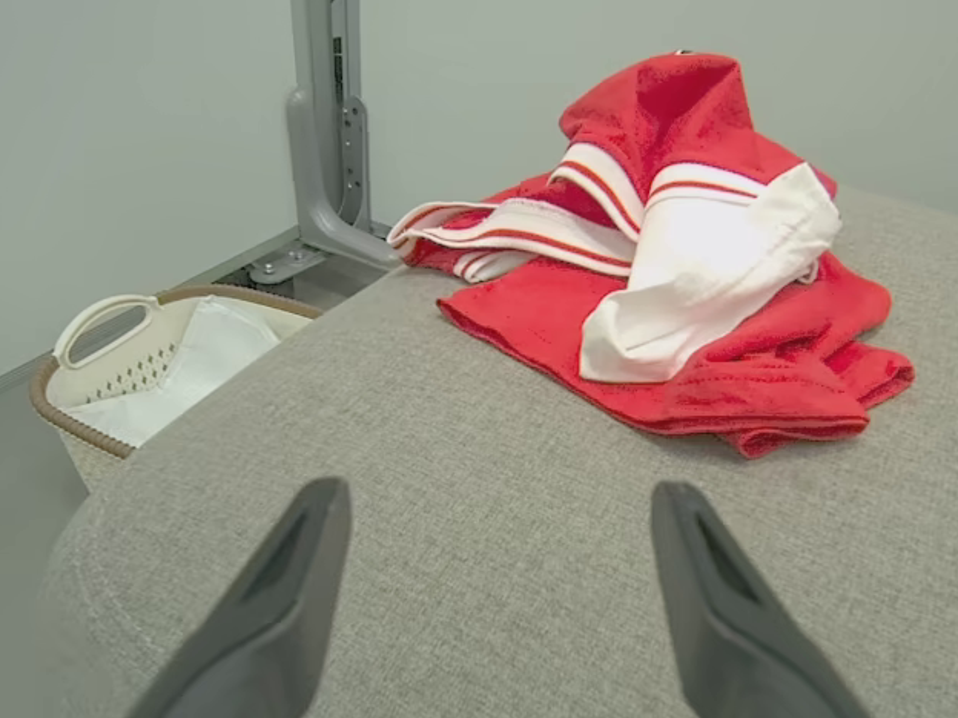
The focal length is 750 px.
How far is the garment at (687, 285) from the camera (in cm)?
27.9
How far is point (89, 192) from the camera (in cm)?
71.6
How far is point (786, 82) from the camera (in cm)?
69.5
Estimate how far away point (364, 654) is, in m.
0.21
